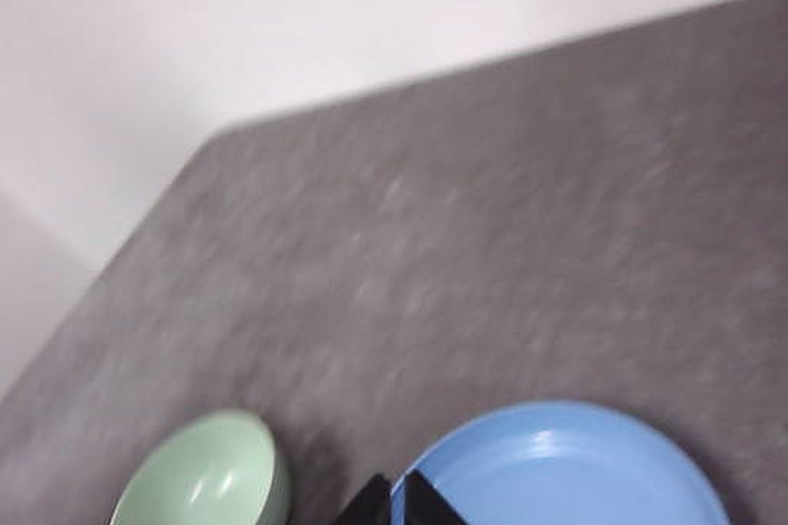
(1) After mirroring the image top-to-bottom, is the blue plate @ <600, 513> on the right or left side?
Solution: Right
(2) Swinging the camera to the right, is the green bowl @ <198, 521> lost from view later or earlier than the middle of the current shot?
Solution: Earlier
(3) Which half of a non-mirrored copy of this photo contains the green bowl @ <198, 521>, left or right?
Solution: Left
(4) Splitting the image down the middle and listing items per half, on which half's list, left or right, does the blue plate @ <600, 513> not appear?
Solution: Left
